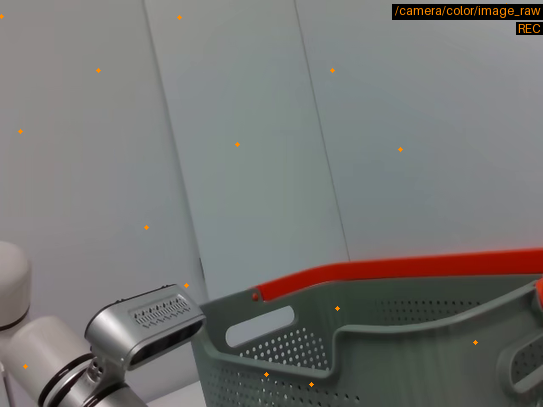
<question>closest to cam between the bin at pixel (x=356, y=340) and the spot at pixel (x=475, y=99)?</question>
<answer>The bin at pixel (x=356, y=340).</answer>
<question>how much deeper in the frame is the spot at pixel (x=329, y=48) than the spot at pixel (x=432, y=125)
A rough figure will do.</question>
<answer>4 in.</answer>
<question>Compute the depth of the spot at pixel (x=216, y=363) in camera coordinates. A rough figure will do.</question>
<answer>20 in.</answer>
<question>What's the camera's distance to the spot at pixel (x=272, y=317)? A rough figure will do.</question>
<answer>35 in.</answer>
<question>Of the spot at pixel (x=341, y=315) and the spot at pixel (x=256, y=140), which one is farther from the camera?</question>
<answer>The spot at pixel (x=256, y=140).</answer>
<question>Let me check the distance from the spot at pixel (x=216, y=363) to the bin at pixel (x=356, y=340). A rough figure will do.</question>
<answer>8 in.</answer>
